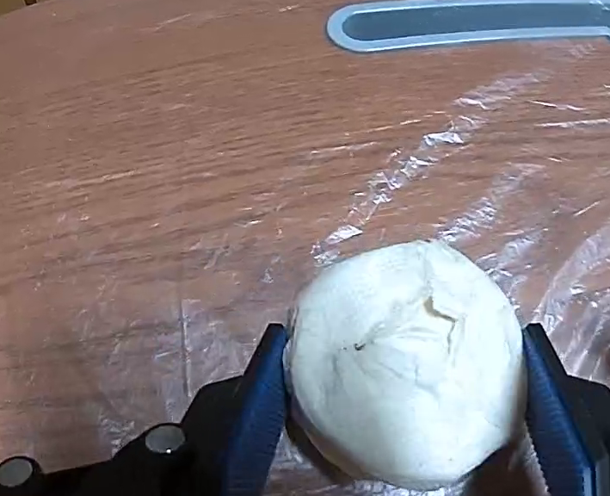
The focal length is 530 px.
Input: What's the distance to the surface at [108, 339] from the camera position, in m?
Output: The depth is 0.135 metres.
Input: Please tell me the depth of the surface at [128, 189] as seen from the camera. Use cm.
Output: That's 15.8 centimetres.
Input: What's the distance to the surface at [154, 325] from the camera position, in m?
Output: Estimated at 0.137 metres.
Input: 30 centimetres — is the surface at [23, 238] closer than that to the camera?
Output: Yes.
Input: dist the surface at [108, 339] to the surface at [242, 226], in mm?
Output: Straight line: 49 millimetres.
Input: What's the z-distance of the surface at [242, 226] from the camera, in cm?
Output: Maybe 14.9 centimetres.
